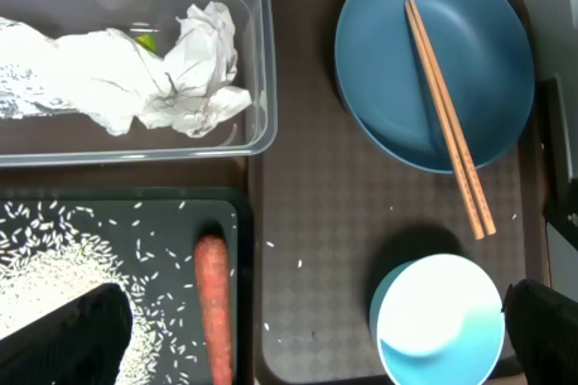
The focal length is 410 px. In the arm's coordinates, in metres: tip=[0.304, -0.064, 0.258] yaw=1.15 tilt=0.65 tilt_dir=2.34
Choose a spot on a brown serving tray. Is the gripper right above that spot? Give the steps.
Brown serving tray: pixel (357, 213)
Where the gripper would land: (226, 241)
Error right in the picture ≈ 0.121 m
Error up in the picture ≈ 0.025 m
Picture right, in the arm's axes = (cos(yaw), sin(yaw)) = (cos(1.15), sin(1.15)) = (0.408, 0.913)
Picture up, in the arm's axes = (-sin(yaw), cos(yaw)) = (-0.913, 0.408)
Move = error right · picture right + error up · picture up = 0.121 · (0.408, 0.913) + 0.025 · (-0.913, 0.408) = (0.027, 0.121) m
Target = tip + move = (0.304, -0.064) + (0.027, 0.121) = (0.331, 0.057) m
Distance to move = √(0.027² + 0.121²) = 0.124 m
Lined up (within 0.02 m)? 0.124 ≥ 0.02, so no
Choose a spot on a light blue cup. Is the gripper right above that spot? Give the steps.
Light blue cup: pixel (436, 303)
Where the gripper would land: (226, 241)
Error right in the picture ≈ 0.201 m
Error up in the picture ≈ -0.059 m
Picture right, in the arm's axes = (cos(yaw), sin(yaw)) = (cos(1.15), sin(1.15)) = (0.408, 0.913)
Picture up, in the arm's axes = (-sin(yaw), cos(yaw)) = (-0.913, 0.408)
Move = error right · picture right + error up · picture up = 0.201 · (0.408, 0.913) + (-0.059) · (-0.913, 0.408) = (0.136, 0.159) m
Target = tip + move = (0.304, -0.064) + (0.136, 0.159) = (0.440, 0.095) m
Distance to move = √(0.136² + 0.159²) = 0.209 m
Lined up (within 0.02 m)? 0.209 ≥ 0.02, so no
